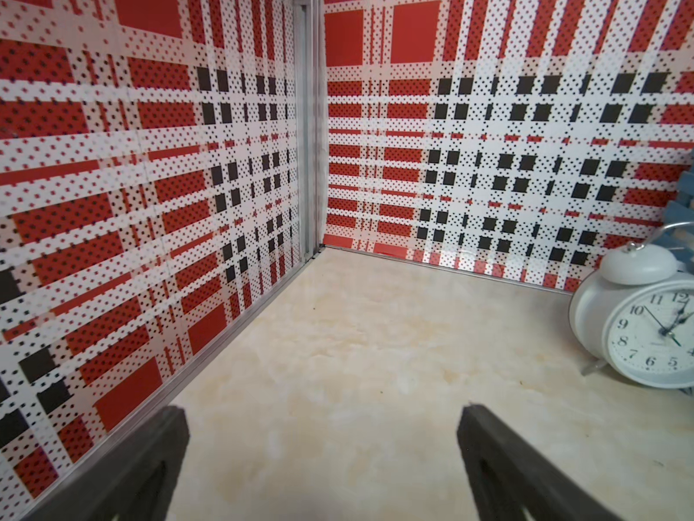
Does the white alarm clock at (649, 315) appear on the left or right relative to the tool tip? right
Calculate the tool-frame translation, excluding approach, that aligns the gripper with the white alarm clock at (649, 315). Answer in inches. right by 12.1 inches and down by 3.1 inches
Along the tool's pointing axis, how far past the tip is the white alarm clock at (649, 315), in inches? about 6.1 inches
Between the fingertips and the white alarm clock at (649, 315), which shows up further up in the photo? the white alarm clock at (649, 315)
